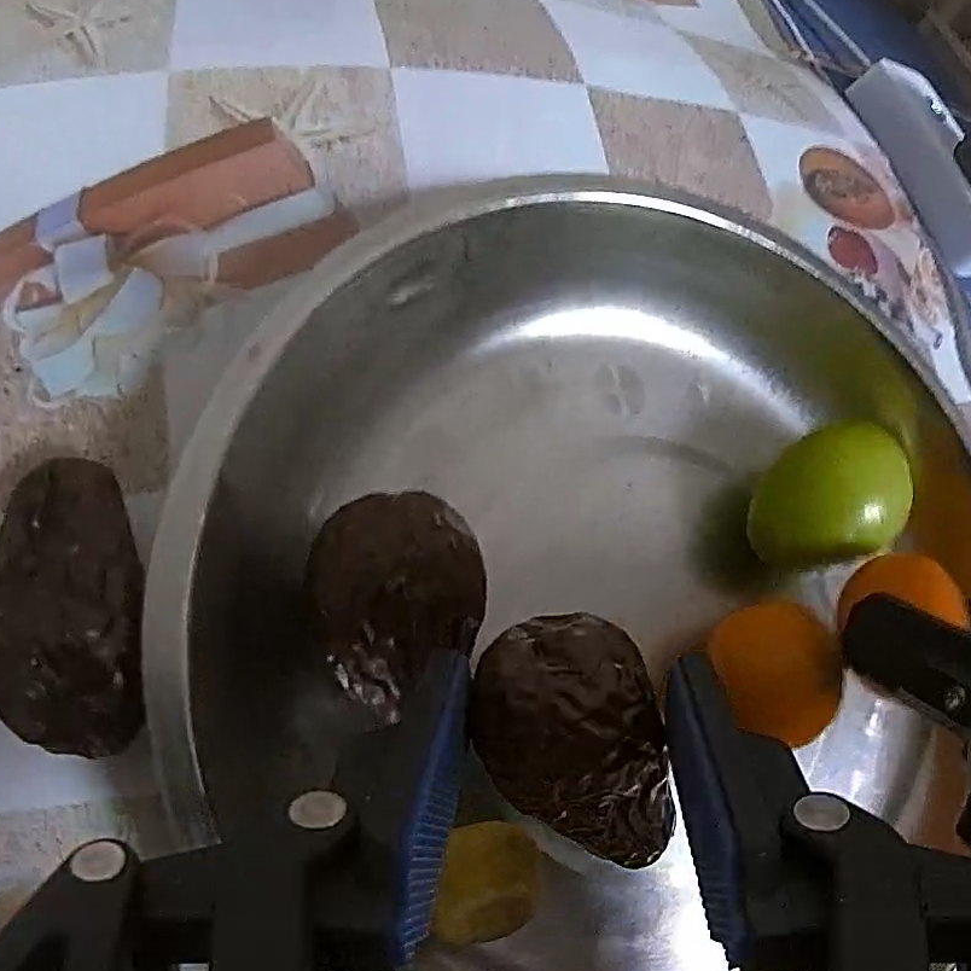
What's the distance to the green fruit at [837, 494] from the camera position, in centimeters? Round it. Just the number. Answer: 18
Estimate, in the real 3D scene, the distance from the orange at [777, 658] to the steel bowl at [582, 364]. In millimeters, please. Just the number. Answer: 90
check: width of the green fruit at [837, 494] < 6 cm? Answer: yes
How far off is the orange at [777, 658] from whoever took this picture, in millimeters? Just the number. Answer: 153
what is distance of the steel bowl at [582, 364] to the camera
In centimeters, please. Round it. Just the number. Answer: 19
